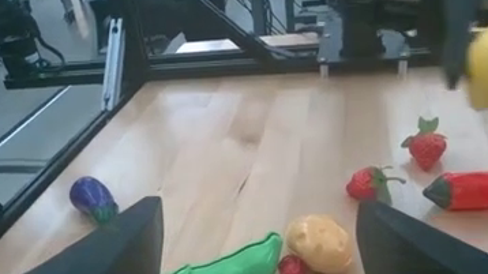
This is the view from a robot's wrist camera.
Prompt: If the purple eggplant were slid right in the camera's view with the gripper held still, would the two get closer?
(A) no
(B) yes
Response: (B)

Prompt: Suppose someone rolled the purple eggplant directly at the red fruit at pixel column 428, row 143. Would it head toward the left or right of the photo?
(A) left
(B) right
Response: (B)

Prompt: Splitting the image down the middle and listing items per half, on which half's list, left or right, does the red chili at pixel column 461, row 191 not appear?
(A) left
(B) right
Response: (A)

